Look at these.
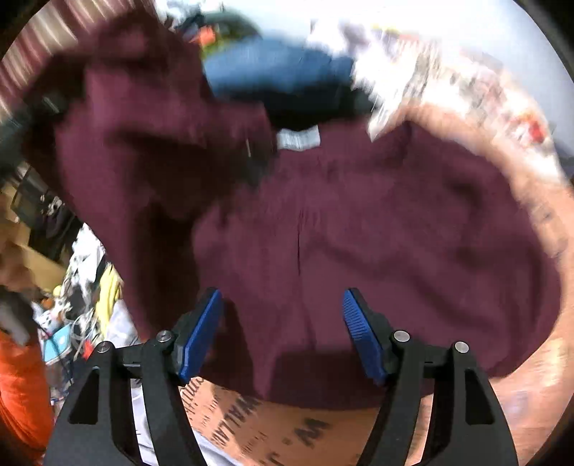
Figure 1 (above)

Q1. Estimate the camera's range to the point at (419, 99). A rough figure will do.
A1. 27 cm.

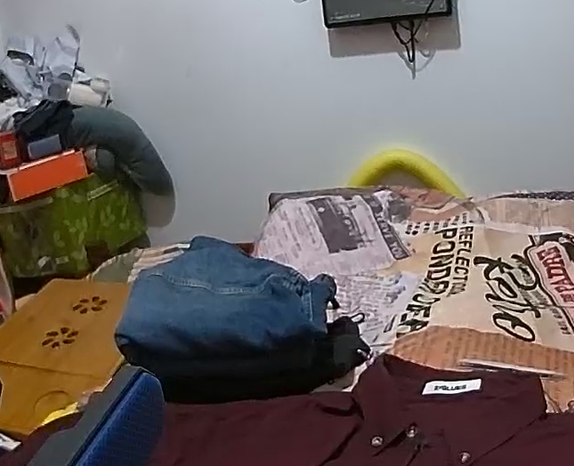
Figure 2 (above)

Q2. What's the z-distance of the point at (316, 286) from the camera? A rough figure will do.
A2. 69 cm.

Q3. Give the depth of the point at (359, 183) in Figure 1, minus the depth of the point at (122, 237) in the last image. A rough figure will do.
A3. -178 cm.

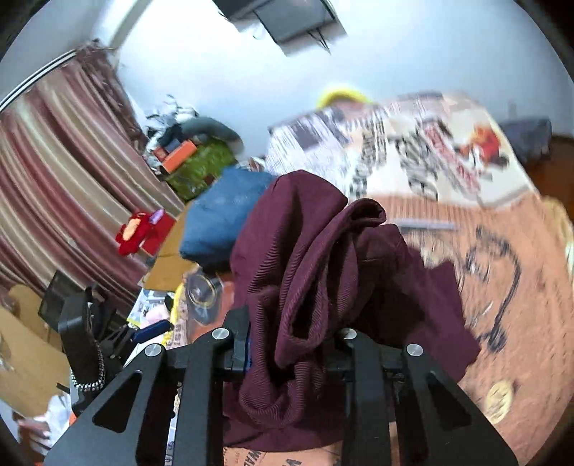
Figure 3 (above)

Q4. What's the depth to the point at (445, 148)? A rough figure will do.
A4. 39 cm.

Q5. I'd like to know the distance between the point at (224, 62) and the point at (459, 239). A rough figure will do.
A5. 166 cm.

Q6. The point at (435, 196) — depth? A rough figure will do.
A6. 31 cm.

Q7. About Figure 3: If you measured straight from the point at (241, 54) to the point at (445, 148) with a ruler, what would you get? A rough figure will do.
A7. 139 cm.

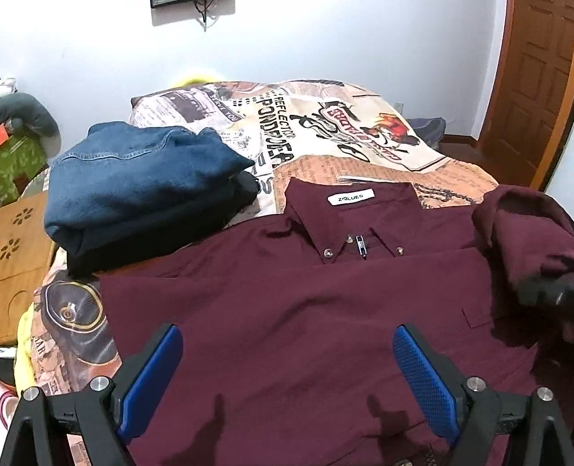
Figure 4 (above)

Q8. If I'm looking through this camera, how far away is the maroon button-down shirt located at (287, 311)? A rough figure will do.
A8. 23 cm.

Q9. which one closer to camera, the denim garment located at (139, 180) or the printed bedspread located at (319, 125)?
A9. The denim garment.

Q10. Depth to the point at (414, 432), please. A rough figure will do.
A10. 13 cm.

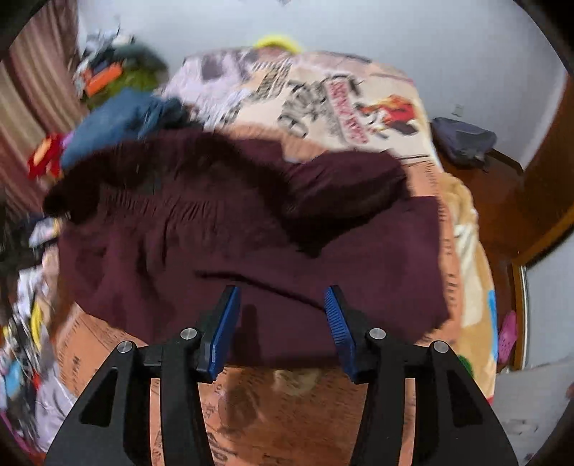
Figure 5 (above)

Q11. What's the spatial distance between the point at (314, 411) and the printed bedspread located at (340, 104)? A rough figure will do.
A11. 55 cm.

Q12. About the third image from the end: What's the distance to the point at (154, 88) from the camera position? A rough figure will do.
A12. 142 cm.

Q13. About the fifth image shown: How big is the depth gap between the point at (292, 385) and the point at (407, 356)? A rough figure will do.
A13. 7 cm.

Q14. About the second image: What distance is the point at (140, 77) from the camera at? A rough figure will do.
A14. 198 cm.

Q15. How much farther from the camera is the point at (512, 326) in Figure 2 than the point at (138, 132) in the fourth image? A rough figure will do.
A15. 27 cm.

